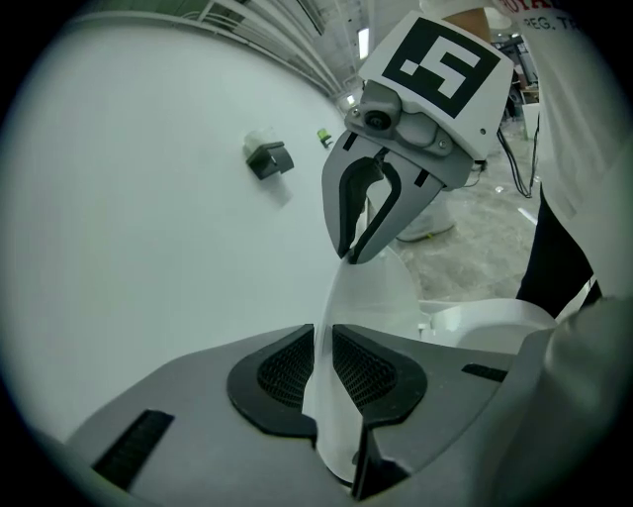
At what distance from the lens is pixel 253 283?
1.404 ft

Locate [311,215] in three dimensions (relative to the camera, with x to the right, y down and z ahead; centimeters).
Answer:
(-5.1, -19.6, 78.8)

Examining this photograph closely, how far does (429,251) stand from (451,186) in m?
1.177

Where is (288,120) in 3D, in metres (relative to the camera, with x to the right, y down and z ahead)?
(-0.239, -0.972, 0.884)

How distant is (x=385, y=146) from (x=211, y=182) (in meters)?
0.499

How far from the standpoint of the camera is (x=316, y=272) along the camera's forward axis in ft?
2.262

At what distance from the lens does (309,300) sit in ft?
1.974

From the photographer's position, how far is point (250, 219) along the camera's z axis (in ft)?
1.563

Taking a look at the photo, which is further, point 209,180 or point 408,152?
point 209,180

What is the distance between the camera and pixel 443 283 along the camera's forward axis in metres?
0.769

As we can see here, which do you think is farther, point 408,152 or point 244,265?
point 244,265

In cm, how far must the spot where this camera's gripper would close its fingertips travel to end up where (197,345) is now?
36.2

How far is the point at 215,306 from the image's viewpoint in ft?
1.047

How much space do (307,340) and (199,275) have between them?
36.3cm

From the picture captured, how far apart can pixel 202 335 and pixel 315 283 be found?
18.50 inches

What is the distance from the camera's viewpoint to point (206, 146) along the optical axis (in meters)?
0.373

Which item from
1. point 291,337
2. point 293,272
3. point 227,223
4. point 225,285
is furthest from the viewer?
point 293,272

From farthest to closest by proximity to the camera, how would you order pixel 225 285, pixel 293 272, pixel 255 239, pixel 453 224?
1. pixel 453 224
2. pixel 293 272
3. pixel 255 239
4. pixel 225 285

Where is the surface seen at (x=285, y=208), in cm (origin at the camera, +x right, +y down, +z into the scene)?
(-15.5, -19.1, 63.5)

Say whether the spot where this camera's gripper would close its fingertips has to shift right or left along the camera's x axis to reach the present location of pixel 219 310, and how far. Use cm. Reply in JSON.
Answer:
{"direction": "left", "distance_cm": 26.5}

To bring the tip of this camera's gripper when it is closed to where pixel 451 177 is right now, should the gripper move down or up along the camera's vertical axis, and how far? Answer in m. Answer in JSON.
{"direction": "up", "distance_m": 0.107}

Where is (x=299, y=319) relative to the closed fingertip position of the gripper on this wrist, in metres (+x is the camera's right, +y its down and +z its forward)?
(-0.088, 0.198, 0.419)

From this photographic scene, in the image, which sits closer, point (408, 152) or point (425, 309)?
point (408, 152)

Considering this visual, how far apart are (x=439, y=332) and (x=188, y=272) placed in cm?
65.4

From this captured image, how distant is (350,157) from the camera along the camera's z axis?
0.114 m

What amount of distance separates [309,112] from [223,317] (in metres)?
1.993

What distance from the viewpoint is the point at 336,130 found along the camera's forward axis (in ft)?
6.806
